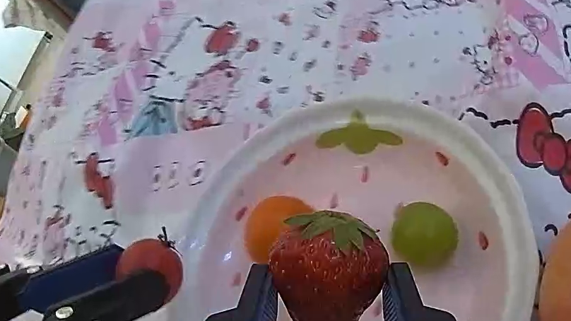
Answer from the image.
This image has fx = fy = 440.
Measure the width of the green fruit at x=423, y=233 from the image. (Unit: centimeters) Approximately 3.2 cm
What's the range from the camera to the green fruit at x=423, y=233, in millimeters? Approximately 196 mm
